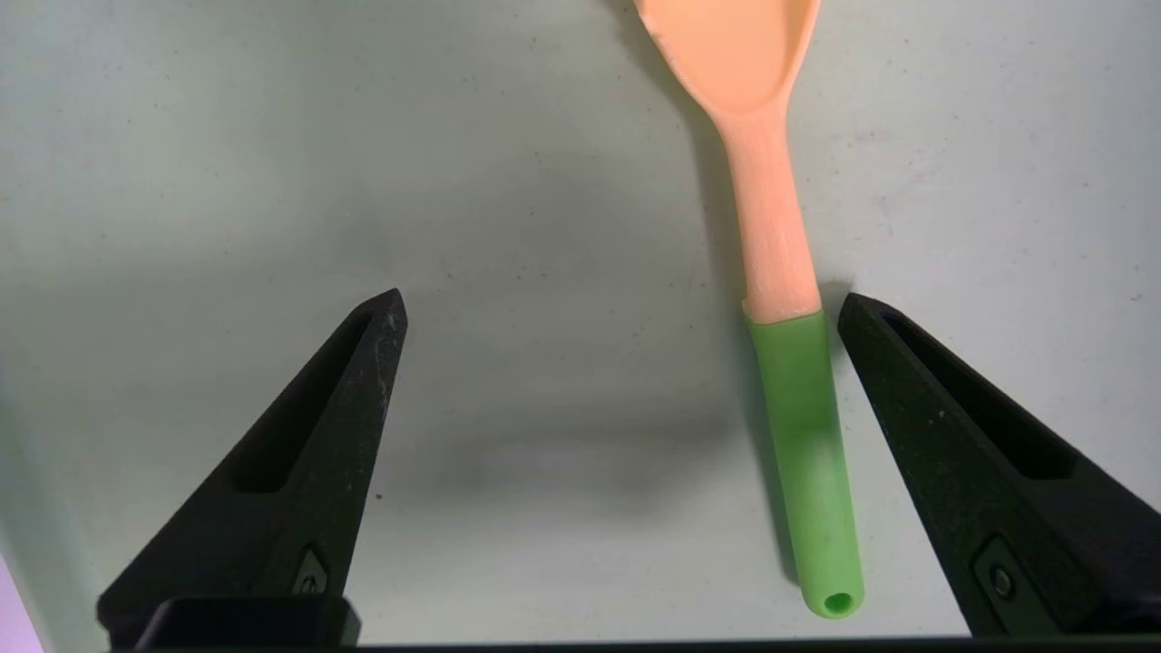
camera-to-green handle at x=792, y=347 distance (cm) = 11.9
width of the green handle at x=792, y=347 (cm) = 1.4
